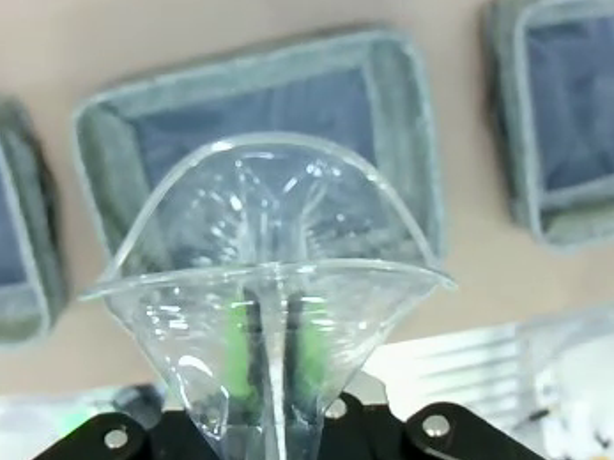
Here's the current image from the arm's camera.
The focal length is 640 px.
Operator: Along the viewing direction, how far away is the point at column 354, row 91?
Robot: 57.1 centimeters
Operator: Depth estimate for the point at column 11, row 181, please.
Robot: 50.8 centimeters
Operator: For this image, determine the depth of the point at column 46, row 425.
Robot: 83.2 centimeters
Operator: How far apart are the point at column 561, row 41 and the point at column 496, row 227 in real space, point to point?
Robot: 19.1 centimeters
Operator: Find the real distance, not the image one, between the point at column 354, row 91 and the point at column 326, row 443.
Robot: 49.3 centimeters
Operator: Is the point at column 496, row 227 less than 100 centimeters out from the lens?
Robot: Yes
